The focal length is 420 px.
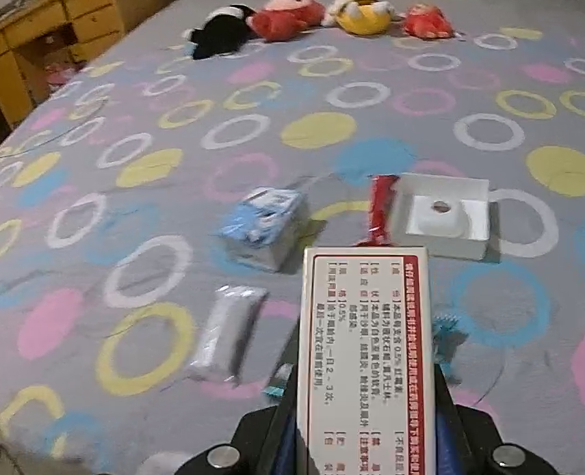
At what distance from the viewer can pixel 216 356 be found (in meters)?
0.356

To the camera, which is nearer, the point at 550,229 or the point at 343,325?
the point at 343,325

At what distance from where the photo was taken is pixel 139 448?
31.1 centimetres

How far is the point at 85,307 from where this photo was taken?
44.0cm

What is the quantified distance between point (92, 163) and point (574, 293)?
758 millimetres

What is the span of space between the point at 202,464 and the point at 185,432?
0.904 feet

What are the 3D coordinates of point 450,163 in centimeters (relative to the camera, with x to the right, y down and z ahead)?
(19.7, -9.7, 50.3)

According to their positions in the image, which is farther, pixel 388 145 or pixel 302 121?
pixel 302 121

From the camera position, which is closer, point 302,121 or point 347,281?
point 347,281

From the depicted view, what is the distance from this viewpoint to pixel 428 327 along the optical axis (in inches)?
3.73

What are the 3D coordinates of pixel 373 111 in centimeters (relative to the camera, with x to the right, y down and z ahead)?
(12.1, -19.7, 62.8)

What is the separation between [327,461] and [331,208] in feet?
1.332

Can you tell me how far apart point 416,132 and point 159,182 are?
374 millimetres

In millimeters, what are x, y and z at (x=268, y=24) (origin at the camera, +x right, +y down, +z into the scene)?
(-79, -533, 966)

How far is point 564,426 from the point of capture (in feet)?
0.806

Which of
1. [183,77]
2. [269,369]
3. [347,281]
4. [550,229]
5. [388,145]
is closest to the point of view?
[347,281]

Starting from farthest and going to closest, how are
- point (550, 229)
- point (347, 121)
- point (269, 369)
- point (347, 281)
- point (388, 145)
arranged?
point (347, 121) > point (388, 145) > point (550, 229) > point (269, 369) > point (347, 281)

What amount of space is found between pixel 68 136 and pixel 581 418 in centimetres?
101.1

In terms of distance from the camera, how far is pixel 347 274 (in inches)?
4.08

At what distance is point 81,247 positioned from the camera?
1.723ft

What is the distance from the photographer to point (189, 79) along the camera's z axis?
2.950 feet

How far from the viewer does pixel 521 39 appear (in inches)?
32.51

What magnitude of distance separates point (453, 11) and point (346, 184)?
0.883m
